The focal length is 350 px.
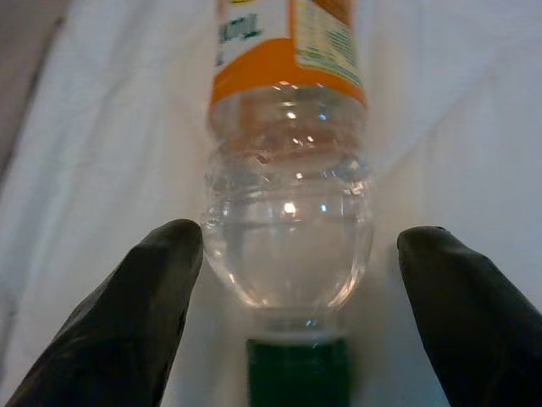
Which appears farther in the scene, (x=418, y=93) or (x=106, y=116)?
(x=106, y=116)

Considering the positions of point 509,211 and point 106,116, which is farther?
point 106,116

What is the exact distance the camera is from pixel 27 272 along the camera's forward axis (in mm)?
129

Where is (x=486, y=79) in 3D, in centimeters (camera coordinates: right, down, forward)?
(7.4, -4.4, 12.0)

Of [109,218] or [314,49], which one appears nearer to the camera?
[314,49]

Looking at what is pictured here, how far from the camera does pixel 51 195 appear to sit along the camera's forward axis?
0.461ft

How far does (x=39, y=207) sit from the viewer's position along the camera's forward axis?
13.9cm

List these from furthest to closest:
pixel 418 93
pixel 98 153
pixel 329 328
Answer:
pixel 98 153, pixel 418 93, pixel 329 328

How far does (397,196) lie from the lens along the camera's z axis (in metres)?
0.110

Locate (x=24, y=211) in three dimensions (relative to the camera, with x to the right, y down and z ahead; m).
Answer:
(-0.102, 0.003, 0.140)

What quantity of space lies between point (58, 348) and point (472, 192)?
0.113 metres

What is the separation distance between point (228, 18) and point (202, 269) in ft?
0.278

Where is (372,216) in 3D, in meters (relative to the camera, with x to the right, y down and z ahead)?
(0.031, 0.004, 0.107)

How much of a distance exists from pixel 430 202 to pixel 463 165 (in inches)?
0.67

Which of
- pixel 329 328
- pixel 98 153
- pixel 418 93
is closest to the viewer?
pixel 329 328

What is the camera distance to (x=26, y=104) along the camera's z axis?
164mm

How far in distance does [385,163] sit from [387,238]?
0.085ft

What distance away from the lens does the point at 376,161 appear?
0.381ft

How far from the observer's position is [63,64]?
17.0 cm

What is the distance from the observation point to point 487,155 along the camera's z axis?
11.0cm

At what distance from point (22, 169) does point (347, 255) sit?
143 mm

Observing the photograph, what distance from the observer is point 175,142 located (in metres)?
0.138
